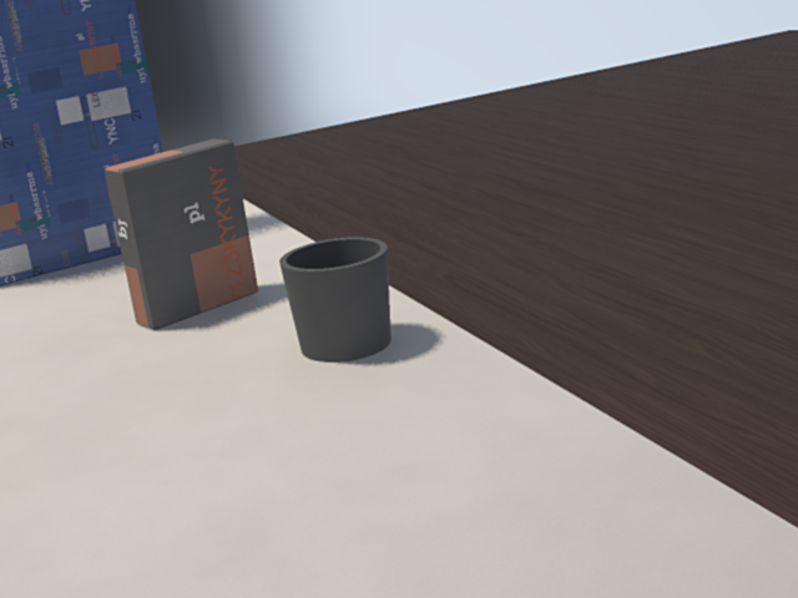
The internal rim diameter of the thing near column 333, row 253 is 0.032 m.
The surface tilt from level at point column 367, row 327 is 85°.
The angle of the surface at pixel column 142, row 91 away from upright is 0°.
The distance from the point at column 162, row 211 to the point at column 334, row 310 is 0.092 m.
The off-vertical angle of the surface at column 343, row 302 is 4°.
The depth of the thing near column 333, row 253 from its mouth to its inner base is 0.027 m.
